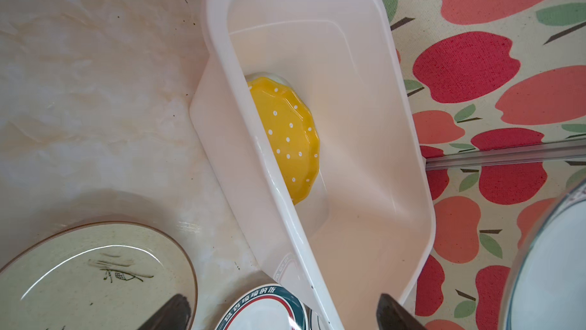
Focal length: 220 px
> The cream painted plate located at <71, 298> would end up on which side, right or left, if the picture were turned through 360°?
left
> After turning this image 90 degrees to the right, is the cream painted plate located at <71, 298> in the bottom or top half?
top
